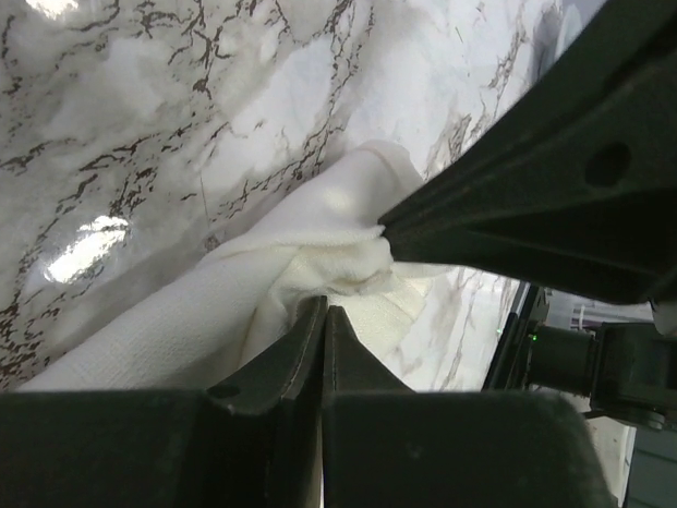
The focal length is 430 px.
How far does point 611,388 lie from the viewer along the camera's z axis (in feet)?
1.19

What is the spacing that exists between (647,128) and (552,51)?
38.0cm

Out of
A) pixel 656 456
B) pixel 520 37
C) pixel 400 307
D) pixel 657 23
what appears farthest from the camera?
pixel 656 456

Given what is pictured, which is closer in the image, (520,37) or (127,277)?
(127,277)

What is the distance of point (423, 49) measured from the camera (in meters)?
0.21

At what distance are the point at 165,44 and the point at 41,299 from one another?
0.215ft

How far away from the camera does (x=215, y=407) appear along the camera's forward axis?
0.04m

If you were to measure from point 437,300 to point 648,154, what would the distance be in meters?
0.19

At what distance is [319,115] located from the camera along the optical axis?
15.3 centimetres

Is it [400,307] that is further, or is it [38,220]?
[400,307]

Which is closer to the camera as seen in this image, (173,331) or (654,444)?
(173,331)

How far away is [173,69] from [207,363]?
0.243 ft

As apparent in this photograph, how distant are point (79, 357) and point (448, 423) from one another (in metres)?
0.08

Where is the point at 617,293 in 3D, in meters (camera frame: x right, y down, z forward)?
(0.080, 0.011, 0.121)

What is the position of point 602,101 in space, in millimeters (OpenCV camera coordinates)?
(51, -29, 81)

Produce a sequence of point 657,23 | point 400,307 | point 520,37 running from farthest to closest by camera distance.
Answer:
point 520,37
point 400,307
point 657,23

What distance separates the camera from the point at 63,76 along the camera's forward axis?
3.46 inches

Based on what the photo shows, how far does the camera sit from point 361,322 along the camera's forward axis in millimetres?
168

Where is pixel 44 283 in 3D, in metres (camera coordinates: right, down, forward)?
(-0.061, 0.006, 0.088)

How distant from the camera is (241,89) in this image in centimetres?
12.4

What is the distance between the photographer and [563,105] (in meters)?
0.09

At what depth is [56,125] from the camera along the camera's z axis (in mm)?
88

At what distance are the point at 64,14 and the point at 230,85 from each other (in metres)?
0.04
